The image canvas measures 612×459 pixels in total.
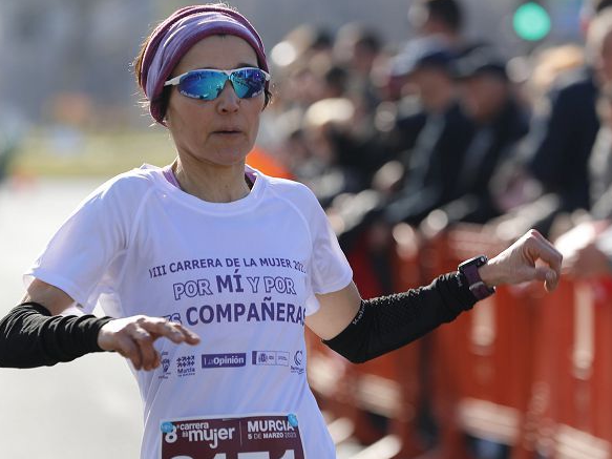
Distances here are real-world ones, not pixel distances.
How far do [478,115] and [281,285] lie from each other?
261 inches

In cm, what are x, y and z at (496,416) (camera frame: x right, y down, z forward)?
(92, 91, 962)

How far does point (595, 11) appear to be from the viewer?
34.8 feet

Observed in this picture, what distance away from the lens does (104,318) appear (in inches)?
149

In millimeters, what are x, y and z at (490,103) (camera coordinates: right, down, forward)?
(992, -677, 10621)

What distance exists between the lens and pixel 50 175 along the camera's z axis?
196ft

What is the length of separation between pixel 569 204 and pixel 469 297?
5.67 m

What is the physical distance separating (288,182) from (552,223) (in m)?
5.56

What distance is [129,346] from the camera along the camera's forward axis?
350 centimetres

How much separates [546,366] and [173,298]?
5.11m

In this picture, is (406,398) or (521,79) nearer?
(406,398)

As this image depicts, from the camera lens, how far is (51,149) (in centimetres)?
7312

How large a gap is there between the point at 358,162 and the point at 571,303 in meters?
3.18

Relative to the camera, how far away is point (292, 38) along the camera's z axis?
14556mm

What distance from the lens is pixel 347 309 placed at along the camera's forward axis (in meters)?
4.43

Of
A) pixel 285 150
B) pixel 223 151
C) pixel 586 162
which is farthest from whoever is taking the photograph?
pixel 285 150

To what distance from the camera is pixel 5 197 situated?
47.0 meters

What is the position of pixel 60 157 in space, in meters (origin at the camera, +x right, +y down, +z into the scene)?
(-8.65, -2.55, 69.09)

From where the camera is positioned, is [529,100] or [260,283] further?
[529,100]

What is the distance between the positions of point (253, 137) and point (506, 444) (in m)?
6.52

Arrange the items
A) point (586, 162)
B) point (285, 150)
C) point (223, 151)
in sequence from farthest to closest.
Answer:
point (285, 150), point (586, 162), point (223, 151)

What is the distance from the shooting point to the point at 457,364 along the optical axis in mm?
10149

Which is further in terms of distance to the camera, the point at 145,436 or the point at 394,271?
the point at 394,271
